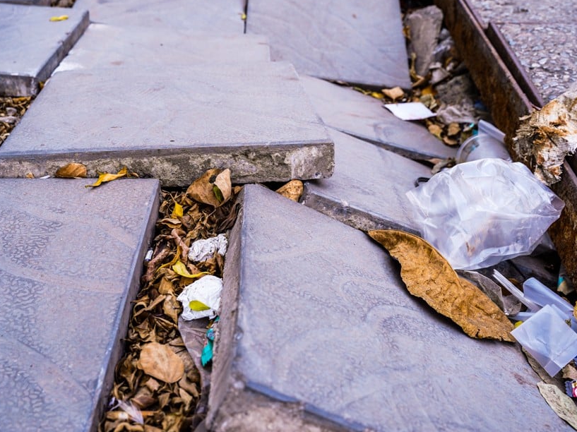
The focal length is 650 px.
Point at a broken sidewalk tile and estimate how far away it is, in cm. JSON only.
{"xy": [364, 368], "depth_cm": 47.8}
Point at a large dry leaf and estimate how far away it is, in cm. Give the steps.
Pixel: (443, 285)
Edges: (376, 229), (512, 339)
Apparent span = sqrt((512 - 376)^2 + (339 - 229)^2) = 175 px
Physical span: about 16.2 cm
Distance = focal length * physical span / apparent span = 650 * 16.2 / 175 = 60.2 cm
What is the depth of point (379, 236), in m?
0.639
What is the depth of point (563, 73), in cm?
77.6
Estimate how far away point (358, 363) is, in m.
0.480
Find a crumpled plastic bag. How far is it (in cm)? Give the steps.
Pixel: (484, 212)
Edges: (414, 216), (563, 206)
Apparent span = sqrt((563 - 414)^2 + (216 - 206)^2) = 149 px
Physical span: about 15.4 cm
Distance = focal length * physical span / apparent span = 650 * 15.4 / 149 = 67.2 cm
